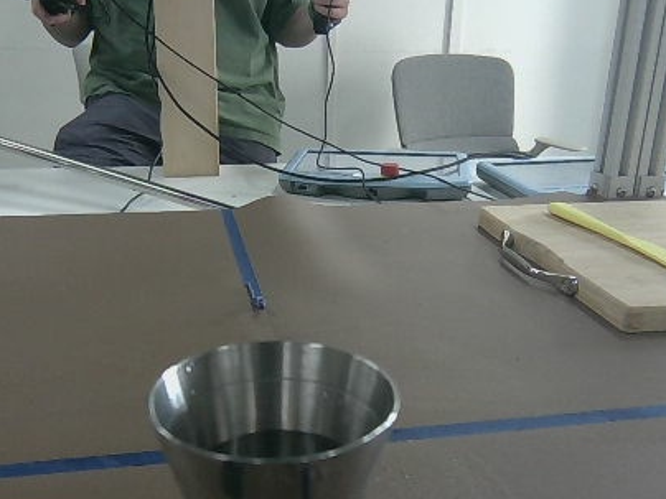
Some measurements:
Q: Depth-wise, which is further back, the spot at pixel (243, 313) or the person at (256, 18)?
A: The person at (256, 18)
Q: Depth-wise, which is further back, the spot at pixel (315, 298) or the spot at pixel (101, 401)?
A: The spot at pixel (315, 298)
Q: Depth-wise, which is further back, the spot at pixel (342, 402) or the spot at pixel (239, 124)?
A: The spot at pixel (239, 124)
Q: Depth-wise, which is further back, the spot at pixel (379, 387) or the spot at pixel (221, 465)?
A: The spot at pixel (379, 387)
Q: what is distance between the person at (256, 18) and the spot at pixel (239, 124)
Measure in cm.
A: 23.3 cm
